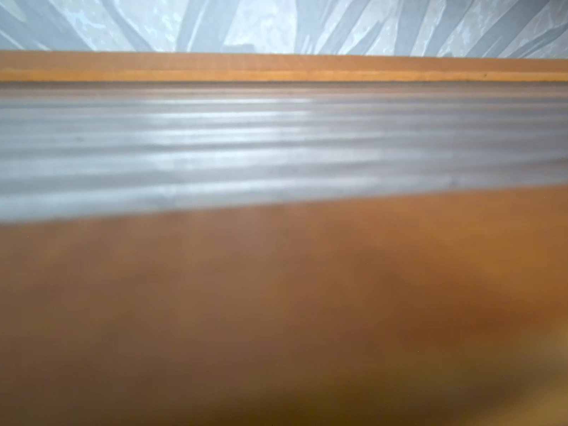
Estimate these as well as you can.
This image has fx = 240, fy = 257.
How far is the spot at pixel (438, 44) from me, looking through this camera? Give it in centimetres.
The camera is 29.8 centimetres from the spot at pixel (438, 44).
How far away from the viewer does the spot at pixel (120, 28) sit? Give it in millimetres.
I'd say 213 millimetres.
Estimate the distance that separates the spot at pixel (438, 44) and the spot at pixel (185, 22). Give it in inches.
About 11.5 inches apart.
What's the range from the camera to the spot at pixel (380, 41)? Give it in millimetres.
Roughly 279 millimetres.
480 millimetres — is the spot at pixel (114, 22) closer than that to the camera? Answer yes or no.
Yes.
